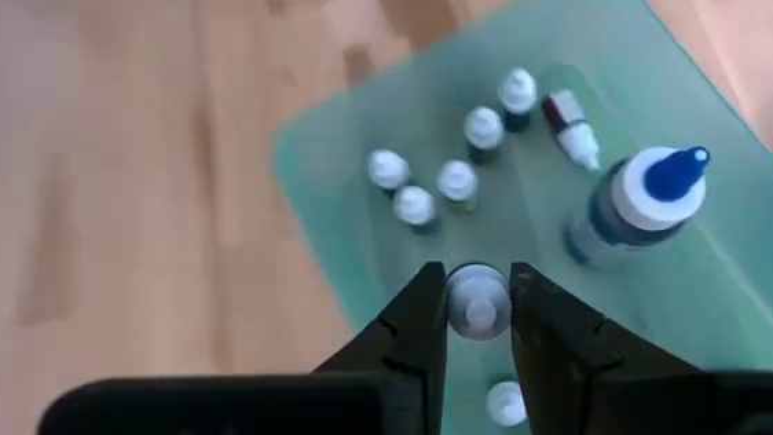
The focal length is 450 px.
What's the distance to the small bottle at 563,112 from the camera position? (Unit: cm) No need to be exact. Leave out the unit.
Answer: 24
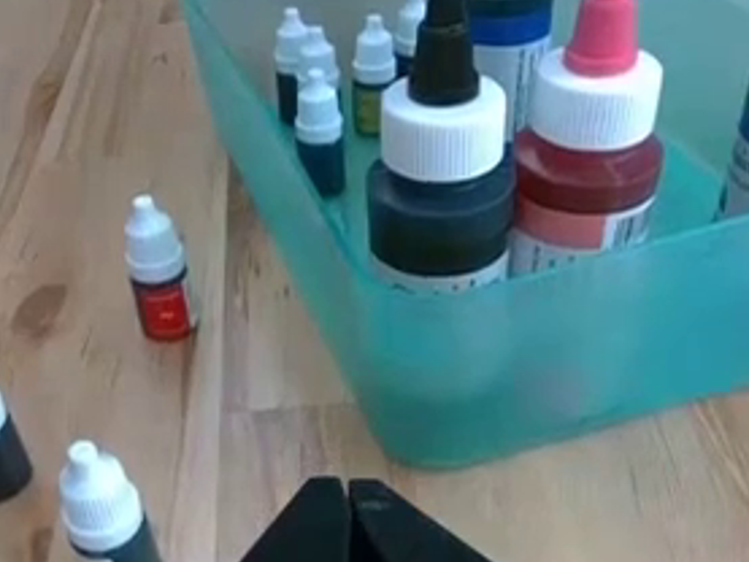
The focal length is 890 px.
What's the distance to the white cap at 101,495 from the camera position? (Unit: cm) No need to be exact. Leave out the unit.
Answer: 20
